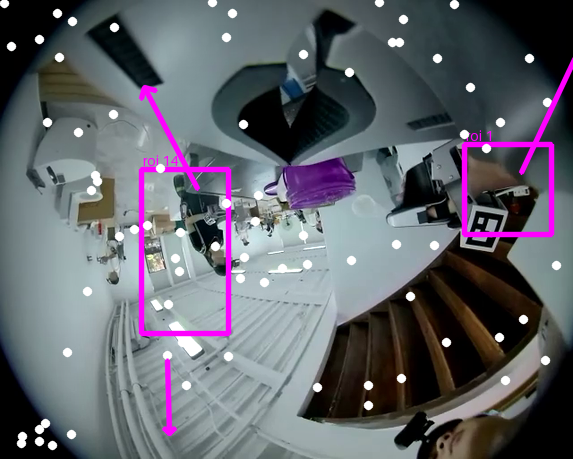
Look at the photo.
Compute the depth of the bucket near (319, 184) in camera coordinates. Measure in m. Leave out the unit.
0.24
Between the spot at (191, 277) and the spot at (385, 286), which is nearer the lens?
spot at (385, 286)
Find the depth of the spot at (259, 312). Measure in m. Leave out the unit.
2.41
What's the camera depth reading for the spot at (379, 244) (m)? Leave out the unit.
1.36
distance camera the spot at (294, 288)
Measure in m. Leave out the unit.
3.37
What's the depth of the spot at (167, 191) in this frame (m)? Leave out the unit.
2.33
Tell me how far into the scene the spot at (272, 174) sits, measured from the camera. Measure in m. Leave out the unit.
0.50
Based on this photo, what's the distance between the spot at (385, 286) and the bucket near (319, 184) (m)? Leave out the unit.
1.71
